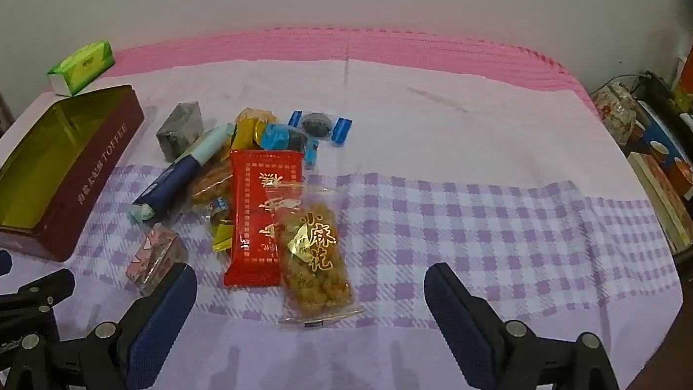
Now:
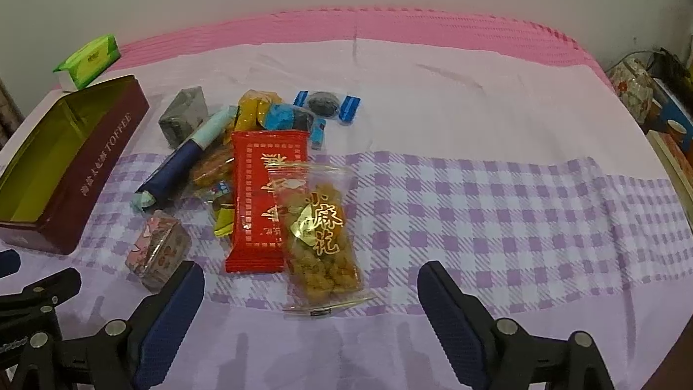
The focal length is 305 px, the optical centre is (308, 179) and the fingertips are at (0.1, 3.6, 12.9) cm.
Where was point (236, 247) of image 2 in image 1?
[234, 262]
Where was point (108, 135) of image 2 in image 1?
[104, 145]
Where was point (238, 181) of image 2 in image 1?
[237, 199]
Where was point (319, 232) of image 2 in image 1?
[314, 250]
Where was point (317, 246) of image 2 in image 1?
[312, 263]
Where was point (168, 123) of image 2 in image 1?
[165, 137]
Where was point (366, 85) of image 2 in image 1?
[356, 107]
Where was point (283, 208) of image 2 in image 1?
[279, 226]
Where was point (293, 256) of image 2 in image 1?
[289, 272]
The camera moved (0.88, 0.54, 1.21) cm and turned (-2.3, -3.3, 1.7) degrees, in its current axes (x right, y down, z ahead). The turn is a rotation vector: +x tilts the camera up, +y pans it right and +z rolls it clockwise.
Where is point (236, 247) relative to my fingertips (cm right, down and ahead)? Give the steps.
Match in image 1: (234, 262)
Lens distortion: small
With the camera's turn undone = (234, 262) rotated by (2.3, 3.3, -1.7) degrees = (255, 250)
Parallax in x = 255 - 236 = 19 px
Pixels from centre = 255 - 308 = -53 px
Depth = (focal length * move right - pixels from centre * move ahead) / parallax = (305 * 0.88 - (-53) * 1.21) / 19 = (268.4 - (-64.13)) / 19 = 332.53 / 19 = 17.5 cm
Right of the camera: about -4.3 cm
Down from the camera: about 4.1 cm
Offset = (right, down, depth) - fingertips = (-4.3, 4.1, 17.5) - (0.1, 3.6, 12.9) = (-4.4, 0.5, 4.6) cm
Between the fingers? no
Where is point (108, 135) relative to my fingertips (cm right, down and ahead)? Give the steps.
Match in image 1: (104, 145)
Lens distortion: large, but it mostly cancels out here
With the camera's turn undone = (104, 145) rotated by (2.3, 3.3, -1.7) degrees = (127, 140)
Parallax in x = 127 - 108 = 19 px
Pixels from centre = 127 - 308 = -181 px
Depth = (focal length * move right - pixels from centre * move ahead) / parallax = (305 * 0.88 - (-181) * 1.21) / 19 = (268.4 - (-219.01)) / 19 = 487.41 / 19 = 25.7 cm
Right of the camera: about -20.3 cm
Down from the camera: about -4.5 cm
Offset = (right, down, depth) - fingertips = (-20.3, -4.5, 25.7) - (0.1, 3.6, 12.9) = (-20.4, -8.1, 12.8) cm
Between the fingers? no
